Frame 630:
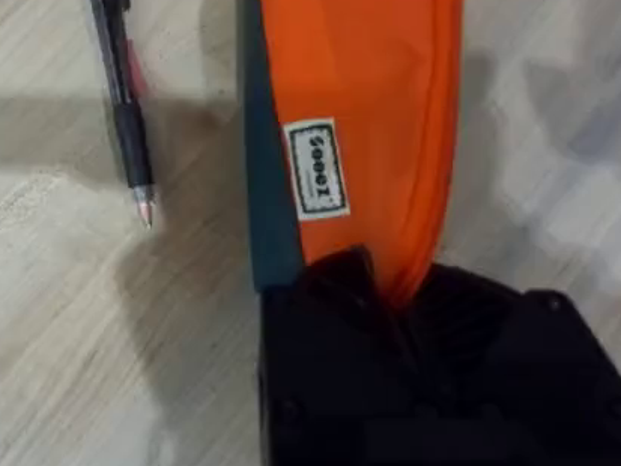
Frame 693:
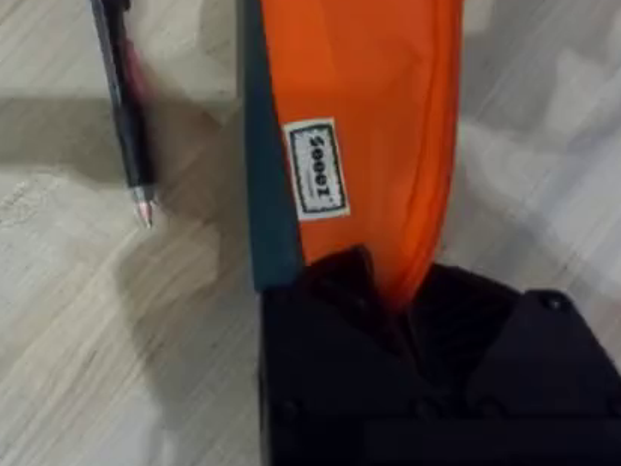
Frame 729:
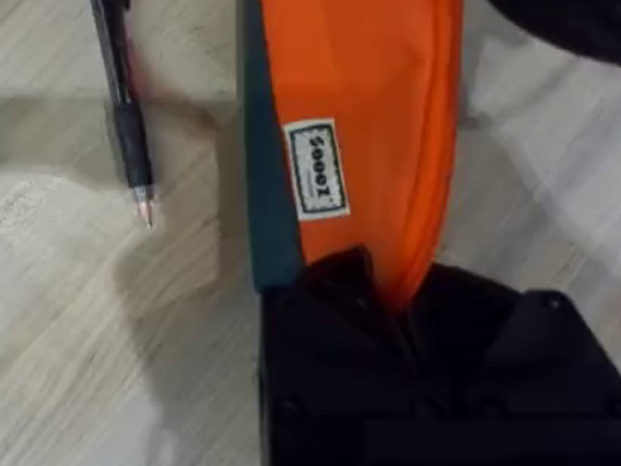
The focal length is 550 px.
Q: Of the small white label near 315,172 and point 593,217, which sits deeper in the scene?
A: Looks like point 593,217.
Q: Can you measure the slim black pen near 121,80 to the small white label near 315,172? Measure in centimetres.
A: 8.7 cm or so.
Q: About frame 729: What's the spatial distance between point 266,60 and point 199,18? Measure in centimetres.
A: Around 4.4 cm, point to point.
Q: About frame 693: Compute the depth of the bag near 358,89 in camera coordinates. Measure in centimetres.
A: Maybe 18.2 cm.
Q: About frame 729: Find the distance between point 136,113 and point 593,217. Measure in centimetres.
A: roughly 24.5 cm
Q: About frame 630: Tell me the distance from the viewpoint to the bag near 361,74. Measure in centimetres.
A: Close to 18.1 cm.
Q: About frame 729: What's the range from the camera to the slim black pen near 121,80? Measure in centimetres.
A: I'd estimate 21.3 cm.
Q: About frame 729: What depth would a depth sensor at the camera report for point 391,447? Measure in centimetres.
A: About 11.1 cm.
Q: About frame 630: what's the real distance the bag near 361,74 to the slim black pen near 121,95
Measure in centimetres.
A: That's roughly 9.8 cm.
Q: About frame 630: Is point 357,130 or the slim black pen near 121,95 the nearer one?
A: That would be point 357,130.
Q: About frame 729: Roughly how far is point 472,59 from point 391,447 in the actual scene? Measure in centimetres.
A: About 22.2 cm, straight-line.
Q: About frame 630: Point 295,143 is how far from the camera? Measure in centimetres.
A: 19.6 cm from the camera.
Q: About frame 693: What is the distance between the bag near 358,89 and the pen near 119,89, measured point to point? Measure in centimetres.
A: About 9.8 cm.
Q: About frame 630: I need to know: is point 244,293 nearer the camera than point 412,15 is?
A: no
